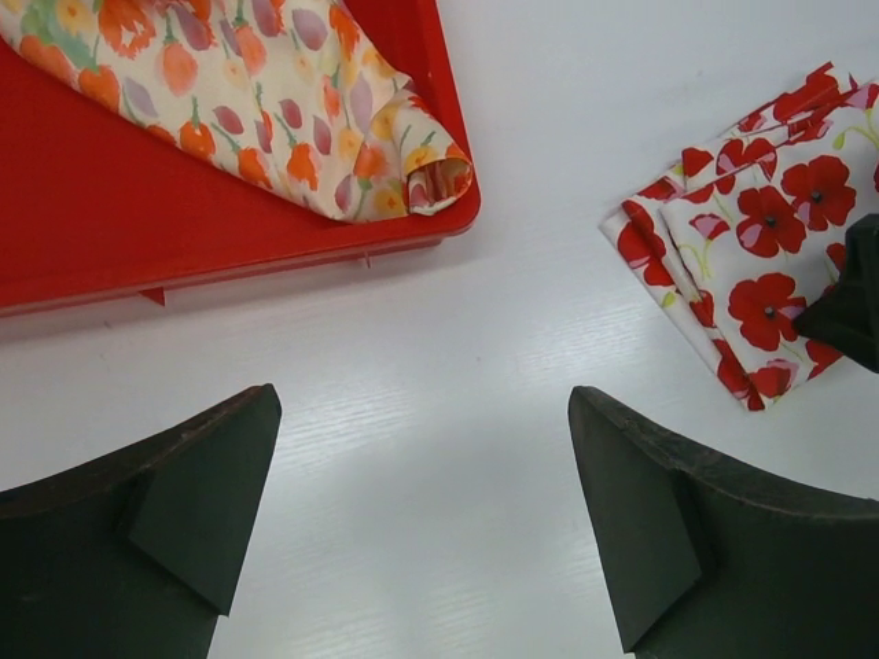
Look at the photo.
(1) If I wanted my jaws lined up with the red tray at pixel (x=102, y=225), how far would I slide sideways?
[A] right 239mm
[B] left 239mm
Solution: [B]
(2) How far does the camera sit from the flowered cloth at pixel (x=272, y=89)?
[A] 181mm
[B] 366mm
Solution: [B]
(3) Is the flowered cloth at pixel (x=272, y=89) left or right of the robot hand?
[A] right
[B] left
Solution: [B]
(4) Along the approach direction, how far is the red tray at pixel (x=102, y=225) past the fingertips?
[A] 223mm
[B] 155mm
Solution: [A]
